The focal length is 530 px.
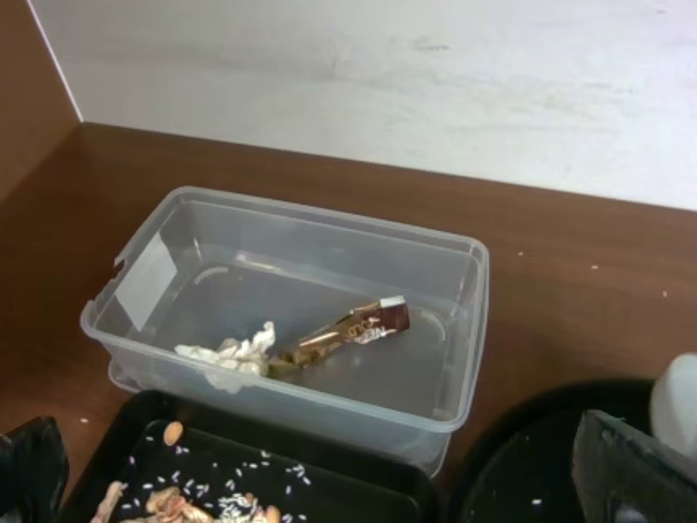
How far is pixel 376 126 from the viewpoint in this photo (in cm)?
66.8

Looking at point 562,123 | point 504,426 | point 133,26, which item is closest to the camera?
point 504,426

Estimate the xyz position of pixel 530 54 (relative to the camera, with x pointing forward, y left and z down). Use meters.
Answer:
(0.558, -0.191, -0.219)

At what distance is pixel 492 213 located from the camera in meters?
0.645

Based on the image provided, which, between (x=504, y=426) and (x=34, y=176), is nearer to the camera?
(x=504, y=426)

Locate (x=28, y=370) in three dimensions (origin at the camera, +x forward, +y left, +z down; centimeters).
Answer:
(50.5, 31.9, 10.9)

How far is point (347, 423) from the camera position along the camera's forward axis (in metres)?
0.383

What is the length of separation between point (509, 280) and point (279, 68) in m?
0.371

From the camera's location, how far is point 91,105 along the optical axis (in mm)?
764

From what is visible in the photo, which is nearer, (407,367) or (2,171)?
(407,367)

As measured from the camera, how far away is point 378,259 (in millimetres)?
521

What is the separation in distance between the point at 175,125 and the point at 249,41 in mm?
194

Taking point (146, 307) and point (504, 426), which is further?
point (146, 307)

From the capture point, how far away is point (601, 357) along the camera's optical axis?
51.4cm

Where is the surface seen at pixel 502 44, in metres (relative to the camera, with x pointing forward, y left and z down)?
(0.557, -0.162, -0.229)

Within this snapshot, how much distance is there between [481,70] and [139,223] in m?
0.443

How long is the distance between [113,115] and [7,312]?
1.143 feet

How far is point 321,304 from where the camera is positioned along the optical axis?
0.549m

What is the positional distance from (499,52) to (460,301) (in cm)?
27.1

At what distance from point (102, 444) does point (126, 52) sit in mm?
510

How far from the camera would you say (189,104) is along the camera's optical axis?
0.715m

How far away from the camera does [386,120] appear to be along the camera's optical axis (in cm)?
65.9

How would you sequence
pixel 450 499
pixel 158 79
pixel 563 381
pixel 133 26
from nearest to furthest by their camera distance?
pixel 450 499 < pixel 563 381 < pixel 133 26 < pixel 158 79
